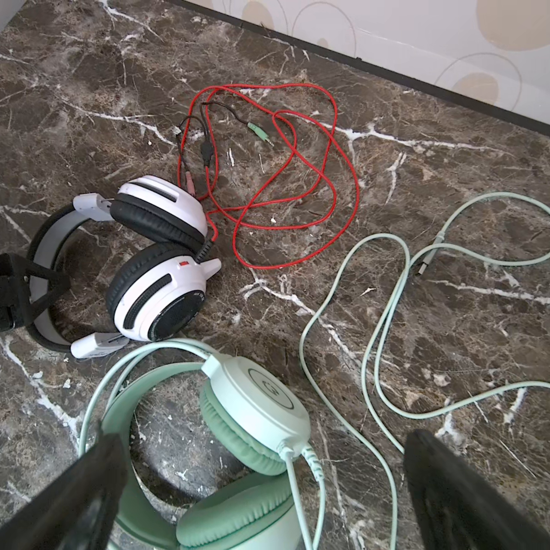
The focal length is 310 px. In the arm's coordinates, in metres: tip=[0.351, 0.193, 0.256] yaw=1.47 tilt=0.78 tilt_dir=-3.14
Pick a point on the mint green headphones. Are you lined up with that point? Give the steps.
Mint green headphones: at (256, 417)
Spot straight below the gripper: (285, 401)
Gap right in the picture ≈ -0.021 m
Gap up in the picture ≈ -0.009 m
Picture right, in the arm's axes = (cos(yaw), sin(yaw)) = (cos(1.47), sin(1.47)) = (0.101, 0.995)
Picture up, in the arm's axes = (-sin(yaw), cos(yaw)) = (-0.995, 0.101)
Move = gap right · picture right + gap up · picture up = -0.021 · (0.101, 0.995) + (-0.009) · (-0.995, 0.101) = (0.007, -0.022) m
Target = tip + move = (0.351, 0.193) + (0.007, -0.022) = (0.358, 0.171) m
Distance to move = √(0.007² + (-0.022)²) = 0.023 m
Lined up (within 0.02 m)? 0.023 ≥ 0.02, so no
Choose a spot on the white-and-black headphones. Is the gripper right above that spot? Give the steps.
White-and-black headphones: at (155, 294)
Spot straight below the gripper: (285, 401)
Gap right in the picture ≈ -0.112 m
Gap up in the picture ≈ 0.083 m
Picture right, in the arm's axes = (cos(yaw), sin(yaw)) = (cos(1.47), sin(1.47)) = (0.101, 0.995)
Picture up, in the arm's axes = (-sin(yaw), cos(yaw)) = (-0.995, 0.101)
Move = gap right · picture right + gap up · picture up = -0.112 · (0.101, 0.995) + 0.083 · (-0.995, 0.101) = (-0.094, -0.103) m
Target = tip + move = (0.351, 0.193) + (-0.094, -0.103) = (0.257, 0.090) m
Distance to move = √((-0.094)² + (-0.103)²) = 0.139 m
Lined up (within 0.02 m)? 0.139 ≥ 0.02, so no
